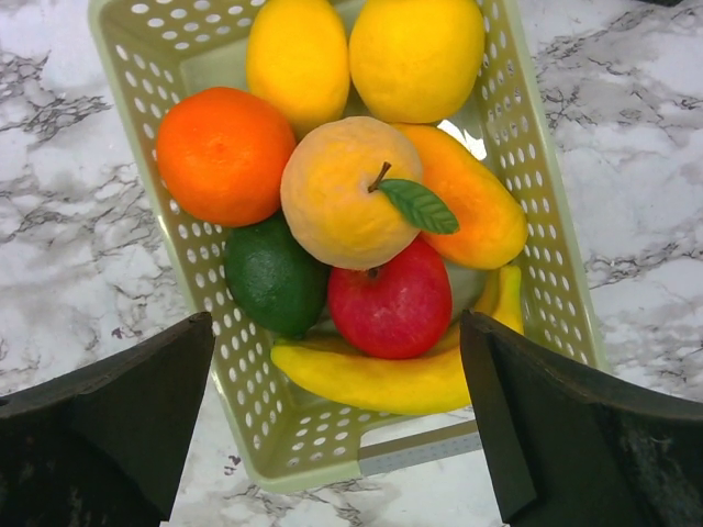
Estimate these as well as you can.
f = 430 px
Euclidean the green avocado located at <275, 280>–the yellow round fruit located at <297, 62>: 4.9 inches.
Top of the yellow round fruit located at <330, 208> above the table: 4.6 inches.
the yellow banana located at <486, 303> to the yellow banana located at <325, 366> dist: 4.3 inches.
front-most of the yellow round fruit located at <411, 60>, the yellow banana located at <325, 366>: The yellow round fruit.
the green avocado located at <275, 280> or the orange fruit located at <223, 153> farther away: The green avocado.
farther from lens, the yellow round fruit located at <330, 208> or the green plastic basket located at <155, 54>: The green plastic basket.
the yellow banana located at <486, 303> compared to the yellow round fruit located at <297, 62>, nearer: The yellow round fruit.
